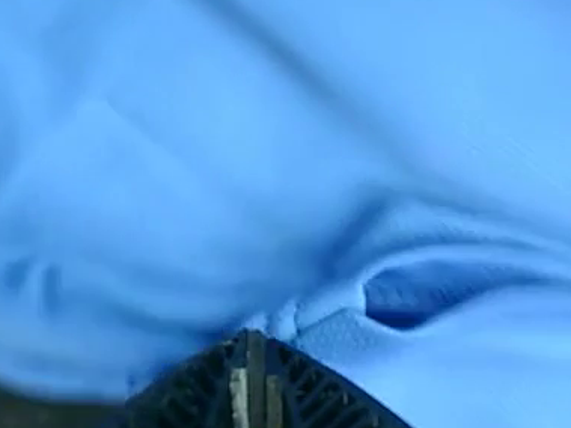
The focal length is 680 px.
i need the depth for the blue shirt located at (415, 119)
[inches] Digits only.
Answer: 5.8
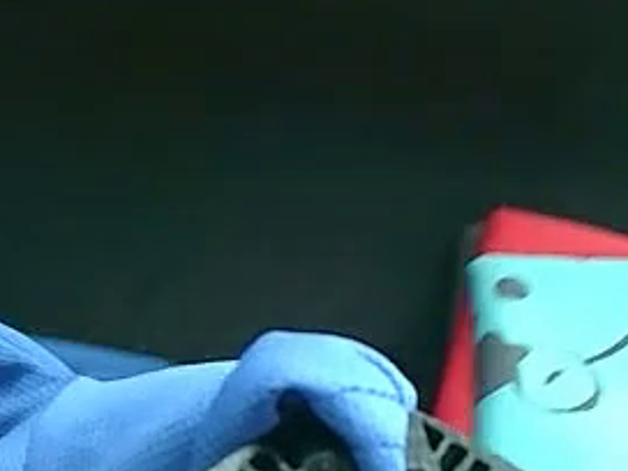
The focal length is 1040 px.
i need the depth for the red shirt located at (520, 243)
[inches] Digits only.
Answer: 14.0
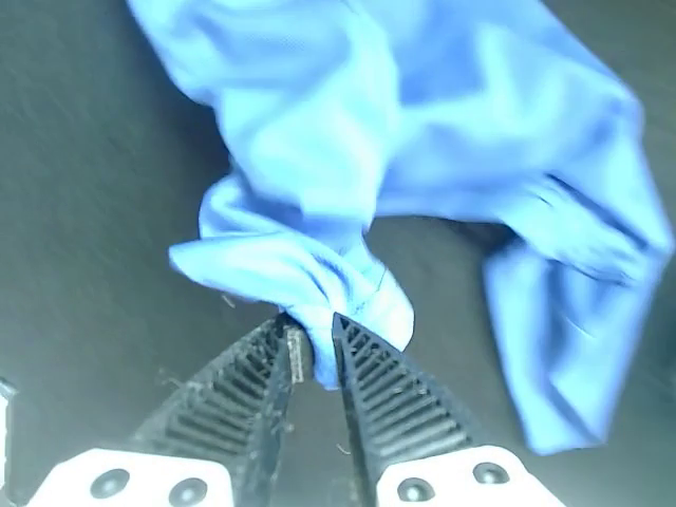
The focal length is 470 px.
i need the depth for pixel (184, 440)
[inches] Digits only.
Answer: 3.4
